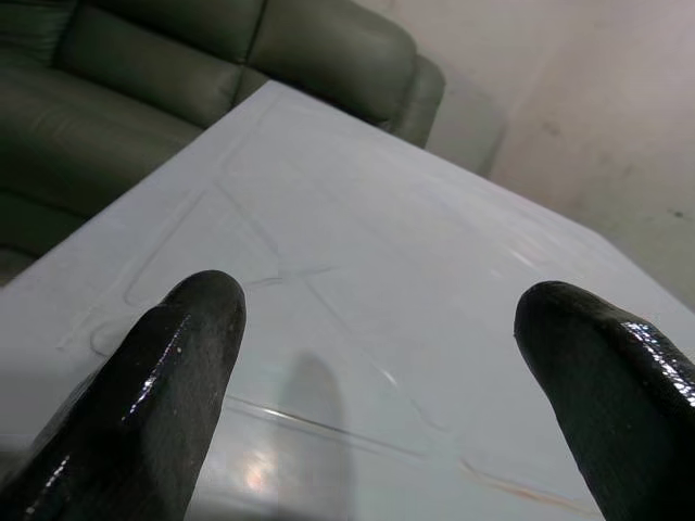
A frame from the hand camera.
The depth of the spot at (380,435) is 0.164 metres.
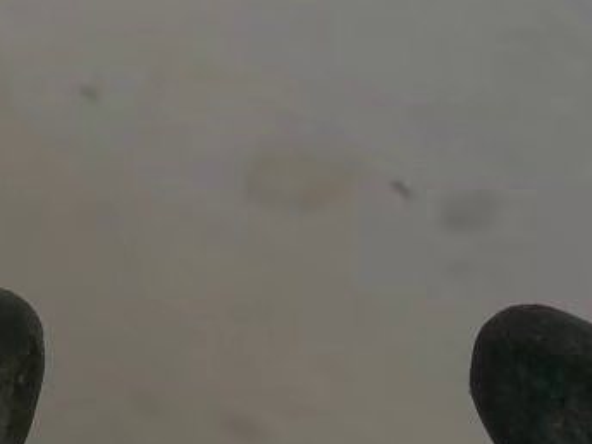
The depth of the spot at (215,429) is 0.444 metres.
